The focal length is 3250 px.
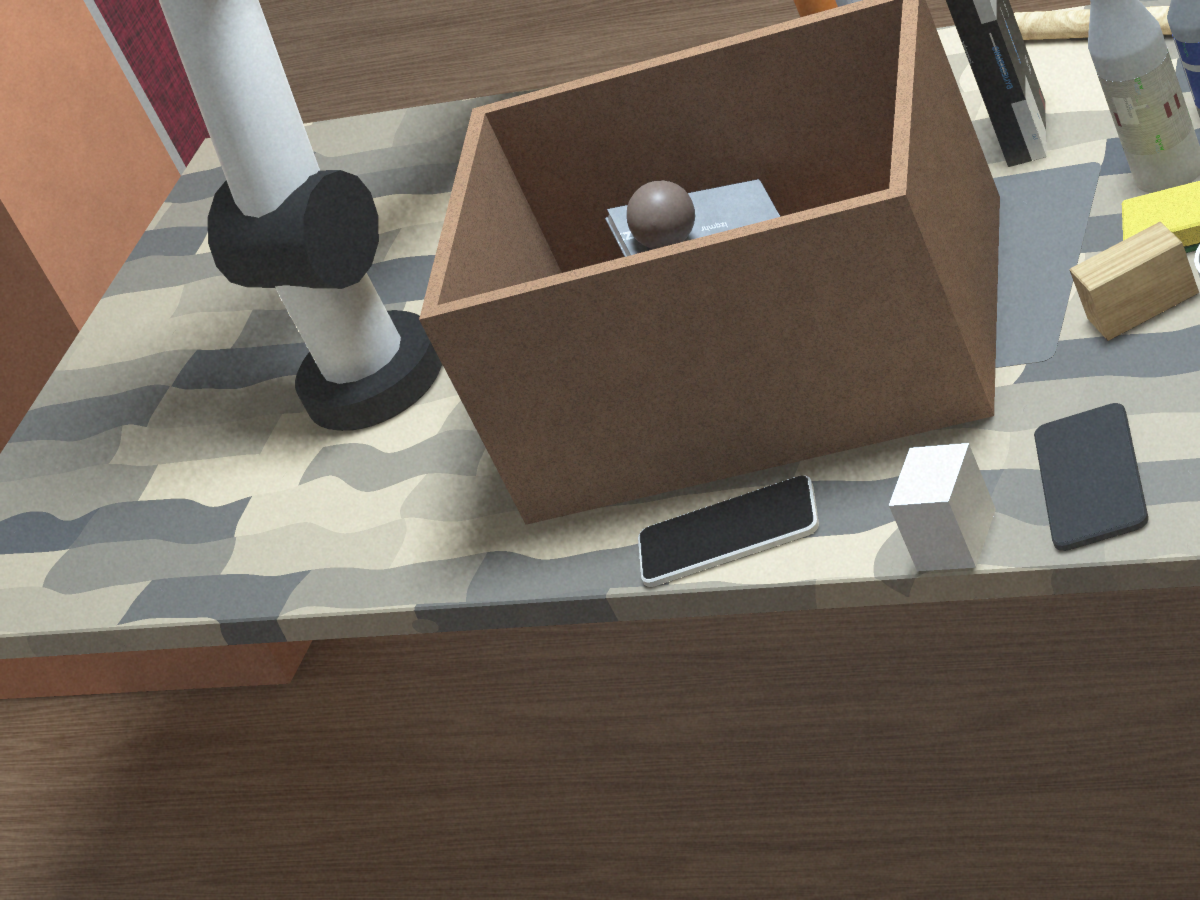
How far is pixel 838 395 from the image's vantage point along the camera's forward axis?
8.352ft

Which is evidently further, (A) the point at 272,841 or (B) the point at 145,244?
(A) the point at 272,841

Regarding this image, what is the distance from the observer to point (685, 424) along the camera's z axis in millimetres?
2581

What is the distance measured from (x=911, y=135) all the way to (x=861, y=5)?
214 millimetres

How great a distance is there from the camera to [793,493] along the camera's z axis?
2550 mm

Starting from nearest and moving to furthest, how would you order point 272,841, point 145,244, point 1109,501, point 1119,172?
point 1109,501 < point 1119,172 < point 145,244 < point 272,841

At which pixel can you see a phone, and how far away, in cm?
(727, 531), 254.4 cm

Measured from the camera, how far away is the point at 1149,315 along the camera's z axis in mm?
2559

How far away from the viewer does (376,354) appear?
286.2 centimetres

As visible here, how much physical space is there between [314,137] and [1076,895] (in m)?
1.09

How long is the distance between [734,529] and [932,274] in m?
0.26

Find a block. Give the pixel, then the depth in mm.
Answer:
(1134,280), 2538 mm

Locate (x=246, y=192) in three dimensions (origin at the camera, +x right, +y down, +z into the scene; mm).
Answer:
(-301, -219, 2767)

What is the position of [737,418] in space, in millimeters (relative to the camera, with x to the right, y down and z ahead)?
(109, -25, 2571)

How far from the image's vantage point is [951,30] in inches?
118.61

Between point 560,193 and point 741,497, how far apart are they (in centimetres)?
37.7

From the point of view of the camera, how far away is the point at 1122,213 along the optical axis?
8.670 feet

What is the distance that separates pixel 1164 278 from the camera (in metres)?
2.54

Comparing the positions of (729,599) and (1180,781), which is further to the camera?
(1180,781)
